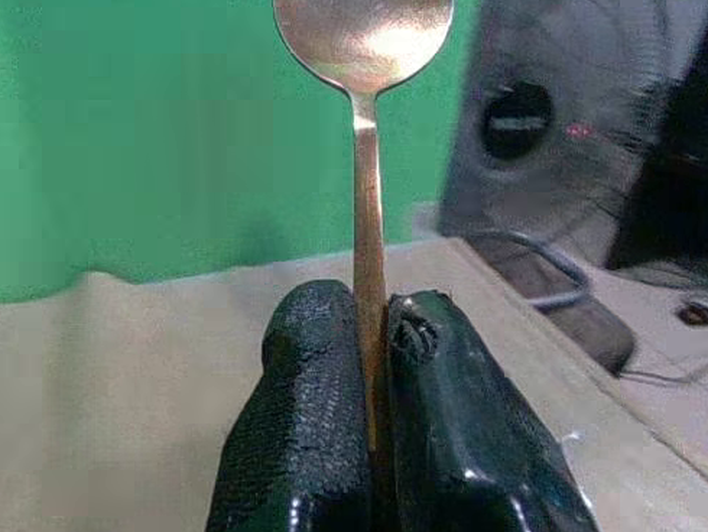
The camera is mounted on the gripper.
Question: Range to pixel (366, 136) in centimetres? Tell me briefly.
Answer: About 11.7 centimeters from the camera.

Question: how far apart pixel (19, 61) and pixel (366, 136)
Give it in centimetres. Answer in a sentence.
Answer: I get 23.5 centimeters.

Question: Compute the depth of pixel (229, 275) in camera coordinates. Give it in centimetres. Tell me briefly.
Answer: Roughly 37.0 centimeters.

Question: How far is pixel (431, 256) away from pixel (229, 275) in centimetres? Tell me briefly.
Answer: About 13.6 centimeters apart.

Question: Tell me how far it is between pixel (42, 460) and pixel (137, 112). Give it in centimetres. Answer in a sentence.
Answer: That's roughly 17.5 centimeters.

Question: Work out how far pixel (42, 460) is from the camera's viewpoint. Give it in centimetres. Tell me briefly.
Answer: 24.6 centimeters.

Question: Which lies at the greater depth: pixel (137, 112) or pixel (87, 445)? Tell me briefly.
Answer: Probably pixel (137, 112).

